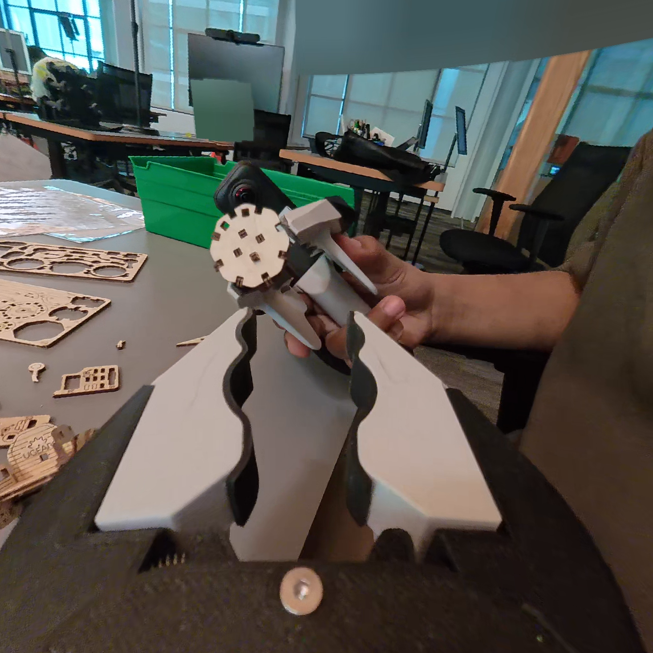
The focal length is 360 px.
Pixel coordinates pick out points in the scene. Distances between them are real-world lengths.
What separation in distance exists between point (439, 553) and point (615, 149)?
233.4 centimetres

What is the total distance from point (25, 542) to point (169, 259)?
460 millimetres

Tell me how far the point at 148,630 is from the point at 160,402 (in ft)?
0.164

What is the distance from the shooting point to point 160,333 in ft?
1.014

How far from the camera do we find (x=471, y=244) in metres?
1.993

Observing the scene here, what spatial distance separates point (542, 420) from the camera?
227 mm

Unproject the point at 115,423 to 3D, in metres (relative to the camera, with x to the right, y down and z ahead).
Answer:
(-0.049, 0.023, 0.078)

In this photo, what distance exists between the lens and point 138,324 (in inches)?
12.40

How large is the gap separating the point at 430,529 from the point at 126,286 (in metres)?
0.399

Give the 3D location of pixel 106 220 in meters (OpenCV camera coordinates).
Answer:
(-0.352, -0.166, 0.556)

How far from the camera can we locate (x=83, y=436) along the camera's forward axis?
0.161 m

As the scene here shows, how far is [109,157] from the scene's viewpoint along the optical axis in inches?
86.48

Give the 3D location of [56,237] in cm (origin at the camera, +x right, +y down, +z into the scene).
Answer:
(-35.8, -11.5, 45.8)

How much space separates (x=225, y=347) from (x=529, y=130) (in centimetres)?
285.3

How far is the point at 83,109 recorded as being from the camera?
6.979 ft

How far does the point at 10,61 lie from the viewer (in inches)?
124.34

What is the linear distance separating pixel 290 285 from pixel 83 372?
0.522ft

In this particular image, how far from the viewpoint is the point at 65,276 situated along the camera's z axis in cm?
36.7
